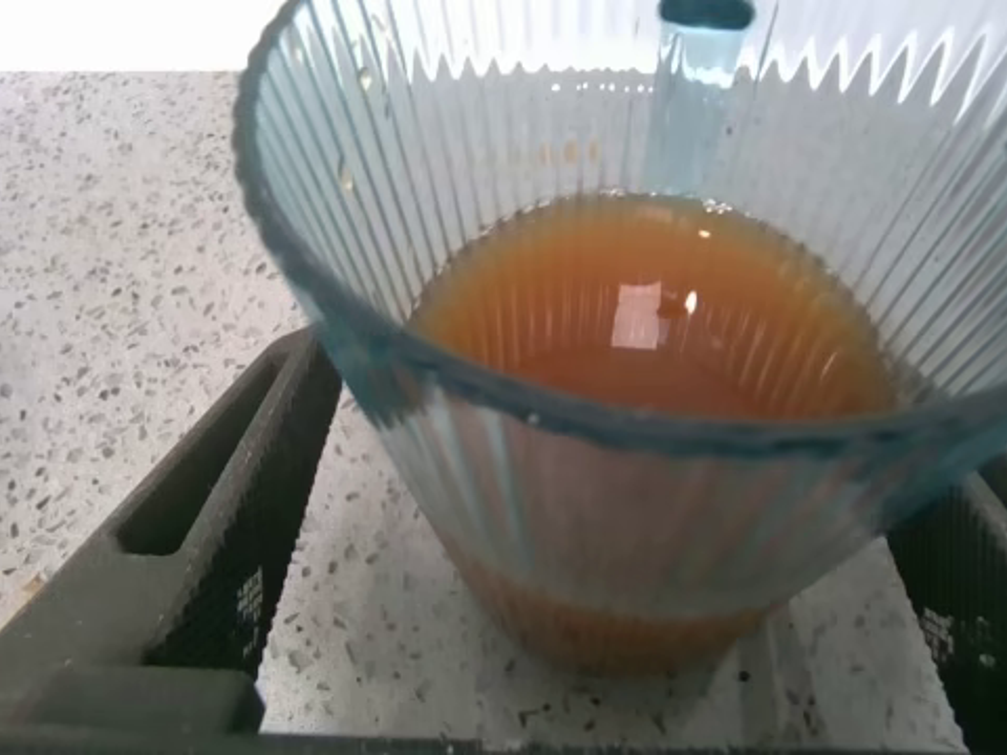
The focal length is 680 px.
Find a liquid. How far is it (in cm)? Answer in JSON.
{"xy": [640, 303], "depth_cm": 12.6}
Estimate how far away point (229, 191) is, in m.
0.219
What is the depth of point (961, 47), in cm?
8.4
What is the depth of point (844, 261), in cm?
11.3
